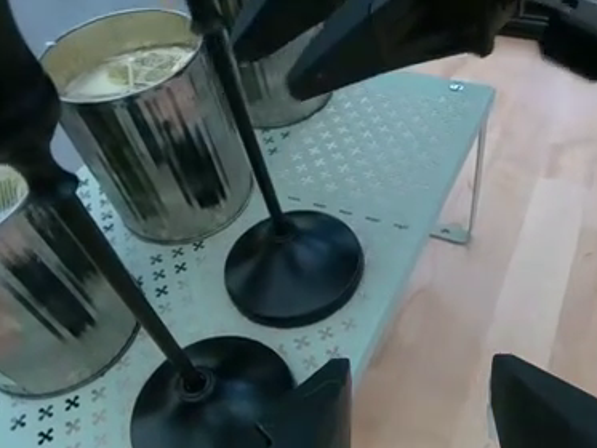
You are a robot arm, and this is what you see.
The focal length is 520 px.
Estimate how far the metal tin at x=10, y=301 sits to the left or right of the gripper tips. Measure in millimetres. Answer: left by 139 millimetres
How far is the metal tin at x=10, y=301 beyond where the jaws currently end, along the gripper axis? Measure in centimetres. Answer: 7.4 centimetres
